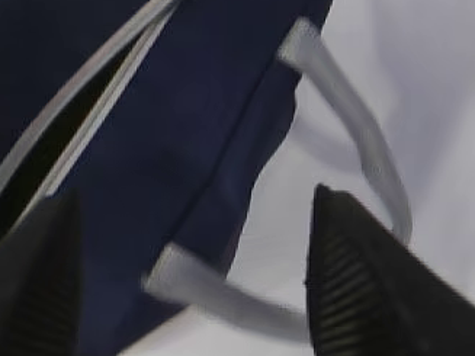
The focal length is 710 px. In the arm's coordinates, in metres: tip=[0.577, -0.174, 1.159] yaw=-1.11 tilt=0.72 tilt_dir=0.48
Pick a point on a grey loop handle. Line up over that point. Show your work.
Grey loop handle: pixel (182, 278)
Where the gripper would land: (192, 275)
Offset right in the image ≈ -0.004 m
Offset up in the image ≈ 0.000 m
Image right, in the arm's axes = (cos(yaw), sin(yaw)) = (cos(-1.11), sin(-1.11)) = (0.445, -0.896)
Image up, in the arm's axes = (-sin(yaw), cos(yaw)) = (0.896, 0.445)
Move = offset right * image right + offset up * image up = -0.004 * (0.445, -0.896) + 0.000 * (0.896, 0.445) = (-0.002, 0.004) m
New position = tip + move = (0.577, -0.174) + (-0.002, 0.004) = (0.575, -0.170) m
Length of the move = sqrt((-0.002)^2 + 0.004^2) = 0.004 m
Lined up before the move (within 0.02 m)? 0.004 < 0.02, so yes
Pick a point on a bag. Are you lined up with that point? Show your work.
Bag: pixel (124, 73)
Where the gripper would land: (192, 275)
Offset right in the image ≈ -0.025 m
Offset up in the image ≈ 0.075 m
Image right, in the arm's axes = (cos(yaw), sin(yaw)) = (cos(-1.11), sin(-1.11)) = (0.445, -0.896)
Image up, in the arm's axes = (-sin(yaw), cos(yaw)) = (0.896, 0.445)
Move = offset right * image right + offset up * image up = -0.025 * (0.445, -0.896) + 0.075 * (0.896, 0.445) = (0.056, 0.056) m
New position = tip + move = (0.577, -0.174) + (0.056, 0.056) = (0.633, -0.118) m
Length of the move = sqrt(0.056^2 + 0.056^2) = 0.079 m
Lined up (within 0.02 m)? 0.079 >= 0.02, so no
